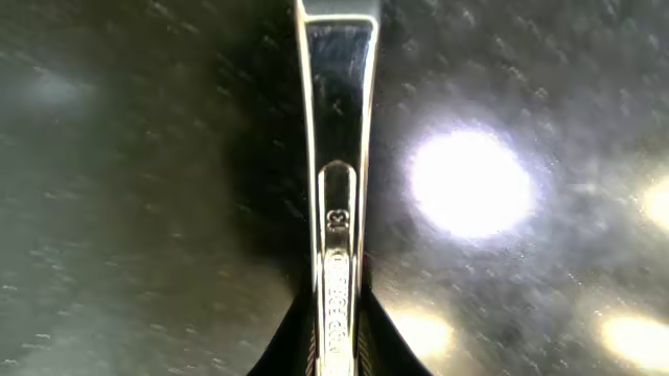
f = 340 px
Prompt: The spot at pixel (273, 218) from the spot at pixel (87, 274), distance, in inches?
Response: 2.0 inches

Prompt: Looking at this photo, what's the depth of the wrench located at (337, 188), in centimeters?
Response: 7.8 centimeters

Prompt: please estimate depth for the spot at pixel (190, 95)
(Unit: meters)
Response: 0.072 meters

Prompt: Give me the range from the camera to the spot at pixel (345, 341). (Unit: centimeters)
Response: 9.1 centimeters

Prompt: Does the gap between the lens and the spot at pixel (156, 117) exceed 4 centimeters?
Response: yes

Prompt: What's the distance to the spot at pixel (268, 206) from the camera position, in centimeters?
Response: 8.2 centimeters

